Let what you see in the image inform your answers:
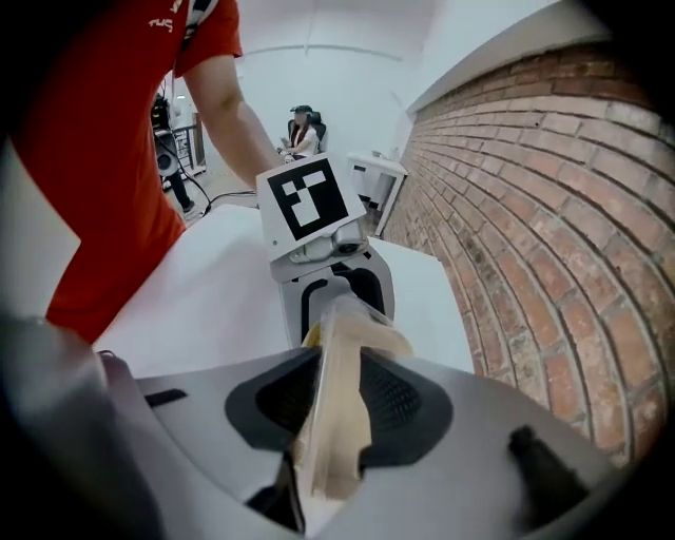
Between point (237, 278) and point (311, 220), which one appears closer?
point (311, 220)

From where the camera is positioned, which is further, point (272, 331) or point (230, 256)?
point (230, 256)

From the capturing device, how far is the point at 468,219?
439 mm

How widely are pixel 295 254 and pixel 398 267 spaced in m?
0.244

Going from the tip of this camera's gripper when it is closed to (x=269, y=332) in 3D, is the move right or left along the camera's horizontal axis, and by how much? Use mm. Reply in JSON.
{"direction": "left", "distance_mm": 82}

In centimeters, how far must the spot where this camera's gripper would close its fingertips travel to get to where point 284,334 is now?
10.8

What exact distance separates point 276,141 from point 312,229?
9.208 feet

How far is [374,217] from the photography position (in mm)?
2191

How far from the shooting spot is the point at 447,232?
0.555 meters

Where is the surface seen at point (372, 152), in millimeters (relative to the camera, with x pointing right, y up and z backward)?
(403, 1449, -1673)

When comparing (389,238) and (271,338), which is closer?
(271,338)

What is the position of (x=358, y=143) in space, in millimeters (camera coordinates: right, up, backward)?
(256, 1782, -1891)

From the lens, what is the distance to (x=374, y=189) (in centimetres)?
231.6

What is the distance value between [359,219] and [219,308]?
21.4 centimetres

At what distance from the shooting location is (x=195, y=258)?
0.754ft

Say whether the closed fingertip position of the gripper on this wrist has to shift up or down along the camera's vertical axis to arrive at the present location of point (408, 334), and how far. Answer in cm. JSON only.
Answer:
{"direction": "down", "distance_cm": 4.4}

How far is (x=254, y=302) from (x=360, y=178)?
8.413 feet

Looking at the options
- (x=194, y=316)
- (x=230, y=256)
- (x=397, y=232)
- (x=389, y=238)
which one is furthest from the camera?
(x=389, y=238)

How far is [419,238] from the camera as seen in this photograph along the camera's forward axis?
0.805 metres

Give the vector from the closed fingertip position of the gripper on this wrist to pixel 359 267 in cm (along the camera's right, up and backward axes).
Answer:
(2.8, 5.7, -6.5)

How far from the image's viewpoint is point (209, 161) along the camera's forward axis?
225.3 centimetres

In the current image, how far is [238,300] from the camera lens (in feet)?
0.672

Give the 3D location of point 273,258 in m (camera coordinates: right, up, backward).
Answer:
(-0.051, 0.009, -0.118)

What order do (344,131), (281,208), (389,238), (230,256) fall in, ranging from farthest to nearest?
(344,131) > (389,238) > (230,256) > (281,208)

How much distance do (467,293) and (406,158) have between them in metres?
1.769

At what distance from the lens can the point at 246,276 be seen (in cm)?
23.3

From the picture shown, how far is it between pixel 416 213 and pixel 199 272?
3.547ft
